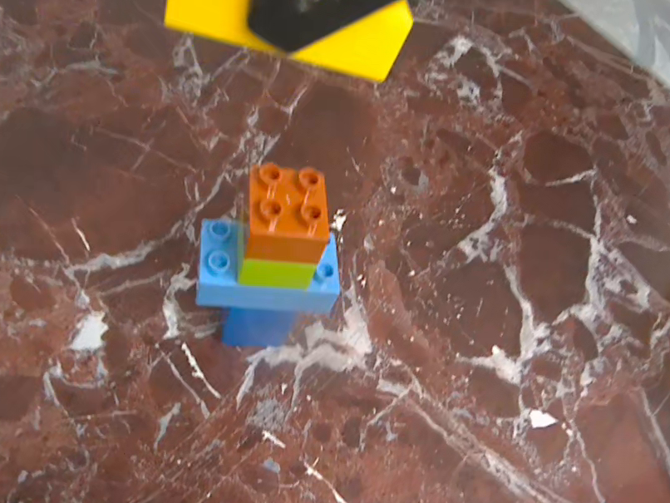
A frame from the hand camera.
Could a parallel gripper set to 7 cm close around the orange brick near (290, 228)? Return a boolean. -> true
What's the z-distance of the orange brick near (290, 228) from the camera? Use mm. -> approximately 221 mm
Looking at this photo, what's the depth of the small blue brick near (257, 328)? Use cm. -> approximately 28.0 cm
